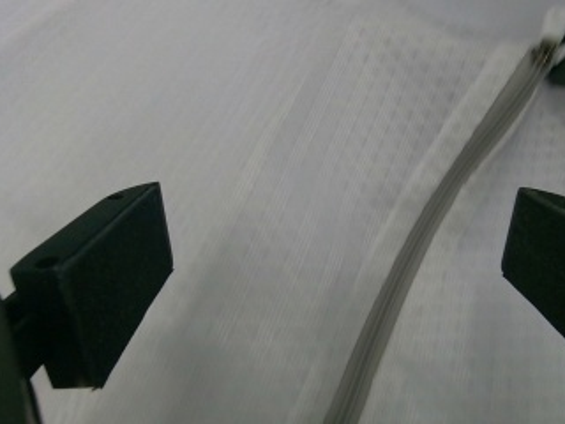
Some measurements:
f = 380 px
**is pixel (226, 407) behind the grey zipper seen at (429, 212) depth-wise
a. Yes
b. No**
b

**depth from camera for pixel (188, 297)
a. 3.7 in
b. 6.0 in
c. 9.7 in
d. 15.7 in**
b

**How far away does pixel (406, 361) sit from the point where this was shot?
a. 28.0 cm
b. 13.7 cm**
b

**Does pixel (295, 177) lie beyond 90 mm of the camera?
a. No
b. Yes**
b

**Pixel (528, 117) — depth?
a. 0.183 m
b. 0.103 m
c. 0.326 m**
a

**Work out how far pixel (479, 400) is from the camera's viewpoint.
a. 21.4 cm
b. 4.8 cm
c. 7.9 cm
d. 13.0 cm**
d

